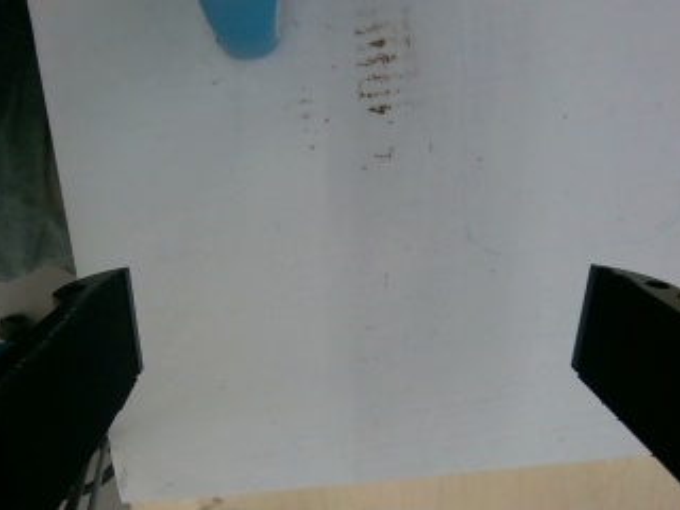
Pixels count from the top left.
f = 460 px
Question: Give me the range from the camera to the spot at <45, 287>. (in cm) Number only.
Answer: 103.7

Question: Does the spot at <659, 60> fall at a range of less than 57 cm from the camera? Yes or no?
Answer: yes

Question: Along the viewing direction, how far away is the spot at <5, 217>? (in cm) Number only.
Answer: 41.6

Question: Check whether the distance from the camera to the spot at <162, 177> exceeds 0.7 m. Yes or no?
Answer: no

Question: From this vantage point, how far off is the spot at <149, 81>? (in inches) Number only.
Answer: 12.5

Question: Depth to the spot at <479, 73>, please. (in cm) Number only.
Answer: 34.4

